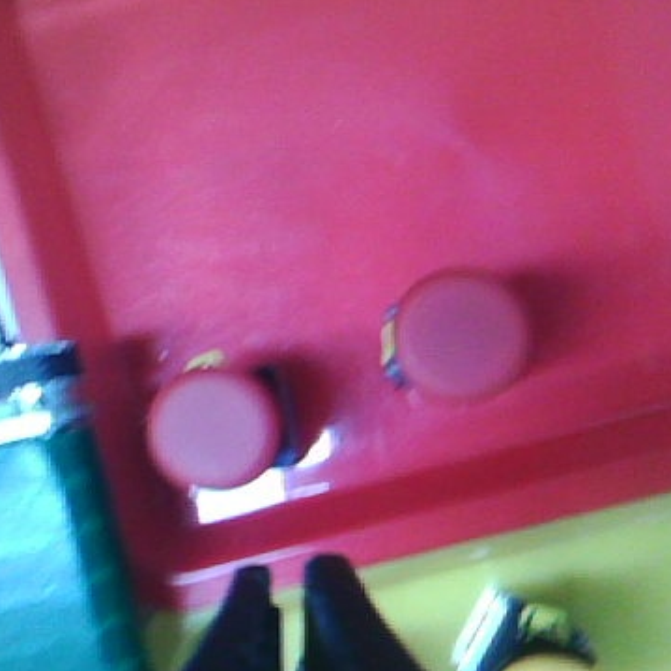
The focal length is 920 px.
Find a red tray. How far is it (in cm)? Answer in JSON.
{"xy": [234, 146], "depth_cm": 33.4}
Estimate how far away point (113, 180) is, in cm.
33.9
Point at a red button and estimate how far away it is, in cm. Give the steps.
Location: (212, 421)
Opposite edges: (148, 428), (279, 428)
Size in the image = 279 - 148 = 131 px
Real size ≈ 3.7 cm
Depth = focal length × real size / size in the image = 920 × 3.7 / 131 = 26.0 cm
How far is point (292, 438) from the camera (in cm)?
31.7
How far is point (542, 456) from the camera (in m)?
0.31
